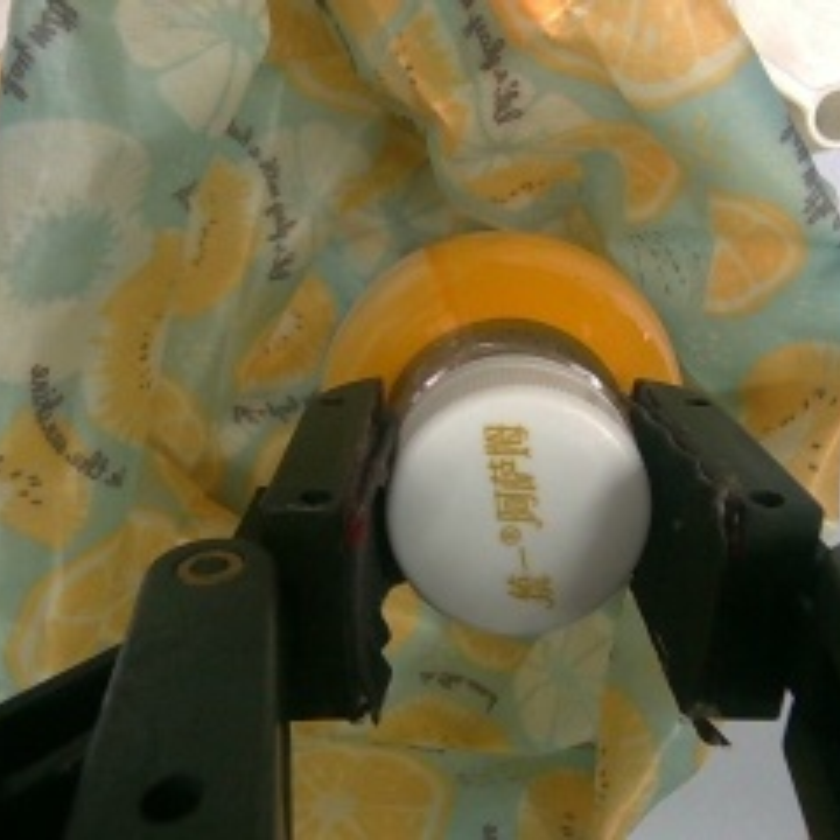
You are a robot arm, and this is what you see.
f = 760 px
Q: 5.7 cm wide hole, the white cap pass or not
Return JSON.
A: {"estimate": true}
Q: How far from the camera would you say the bottle is (cm)? Return JSON.
A: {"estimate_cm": 11}
